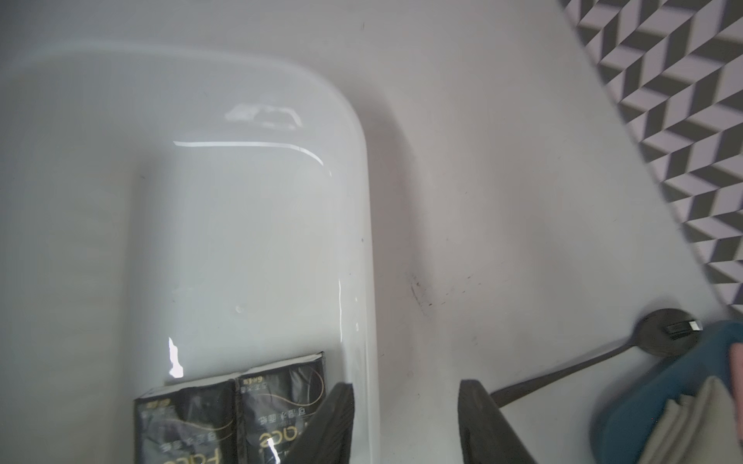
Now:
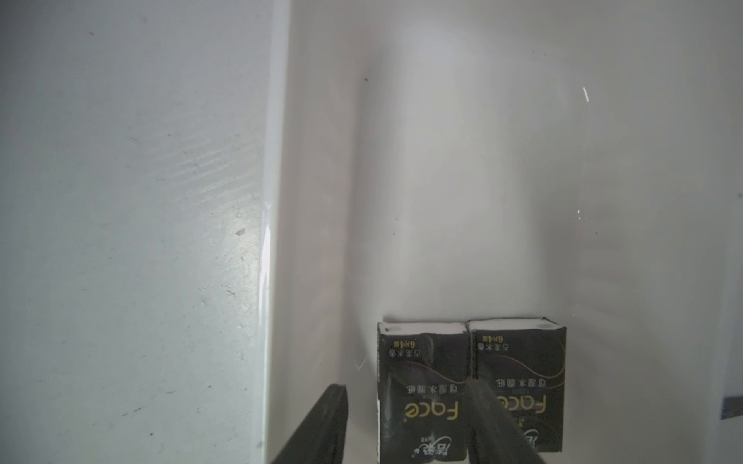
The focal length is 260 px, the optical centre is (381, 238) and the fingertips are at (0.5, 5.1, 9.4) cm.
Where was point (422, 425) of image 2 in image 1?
out of view
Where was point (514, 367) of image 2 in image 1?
[275, 403]
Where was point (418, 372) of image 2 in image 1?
[173, 428]
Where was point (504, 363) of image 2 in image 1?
[265, 400]
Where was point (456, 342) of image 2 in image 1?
[217, 391]
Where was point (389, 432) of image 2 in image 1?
out of view
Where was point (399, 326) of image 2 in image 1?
[167, 388]
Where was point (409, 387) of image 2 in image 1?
[164, 445]
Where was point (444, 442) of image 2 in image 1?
out of view
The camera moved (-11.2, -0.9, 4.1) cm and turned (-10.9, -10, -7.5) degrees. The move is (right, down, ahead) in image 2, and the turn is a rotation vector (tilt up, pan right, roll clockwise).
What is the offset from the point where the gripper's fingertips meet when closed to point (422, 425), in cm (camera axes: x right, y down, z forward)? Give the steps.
In image 1: out of view, so can't triangulate
Estimated depth ≈ 13.2 cm
Right of the camera ≈ 2.1 cm
Down from the camera ≈ 8.9 cm
Offset = (right, down, depth) − fingertips = (2.1, 8.9, 13.2) − (0.5, 5.1, 9.4) = (1.6, 3.8, 3.8) cm
Between the fingers? no
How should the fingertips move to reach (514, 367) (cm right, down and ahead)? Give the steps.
In image 1: (275, 403)
Lens distortion: small
With the camera's turn undone = (275, 403) rotated by (10.9, 10, 7.5) degrees = (317, 324)
Disparity in x = 317 − 514 = -197 px
Pixels from centre = 317 − 381 = -64 px
Depth = (focal length × move right − pixels from centre × move ahead) ÷ disparity = (260 × (-11.2) − (-64) × 4.1) ÷ (-197) = (-2912 − (-262.4)) ÷ (-197) = -2649.6 ÷ (-197) = 13.4 cm
Right of the camera ≈ 6.8 cm
Down from the camera ≈ 6.3 cm
Offset = (right, down, depth) − fingertips = (6.8, 6.3, 13.4) − (0.5, 5.1, 9.4) = (6.3, 1.2, 4.0) cm
Between the fingers? no
